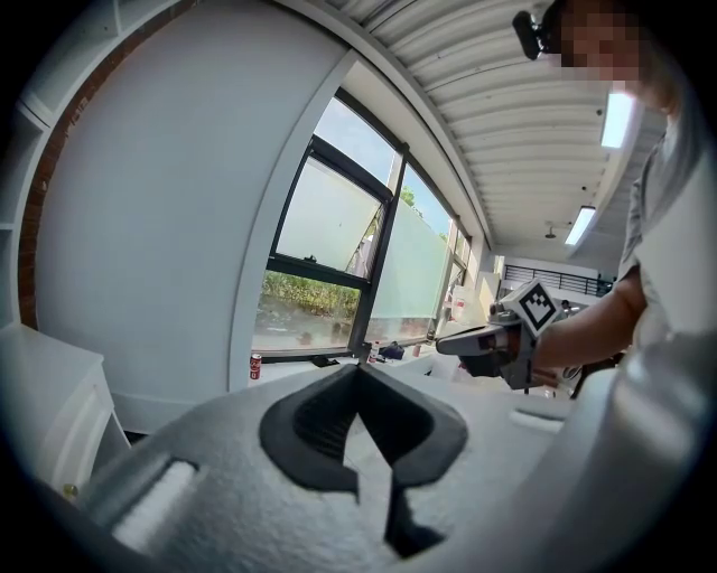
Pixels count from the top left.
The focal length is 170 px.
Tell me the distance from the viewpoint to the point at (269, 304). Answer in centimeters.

103.6

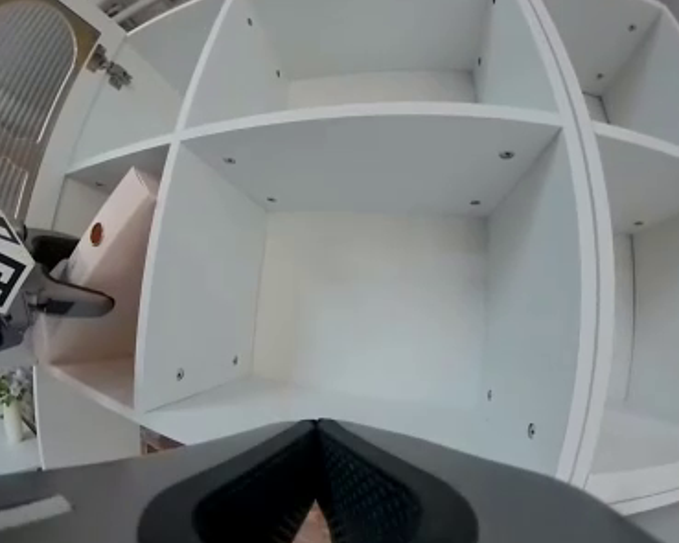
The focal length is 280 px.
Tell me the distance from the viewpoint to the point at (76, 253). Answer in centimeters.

27.0

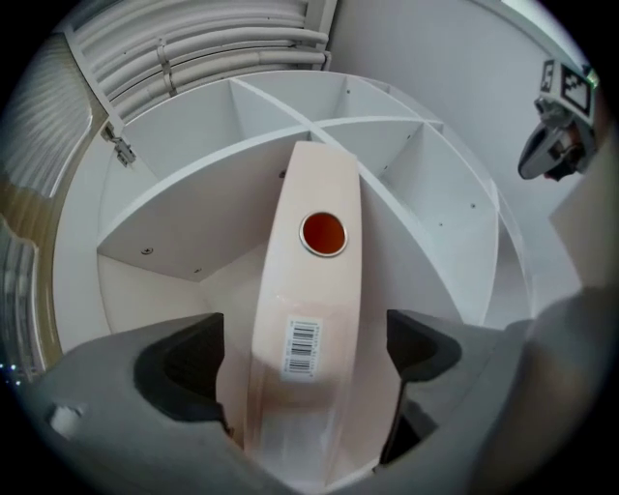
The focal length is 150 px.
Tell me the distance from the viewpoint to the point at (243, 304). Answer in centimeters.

30.2

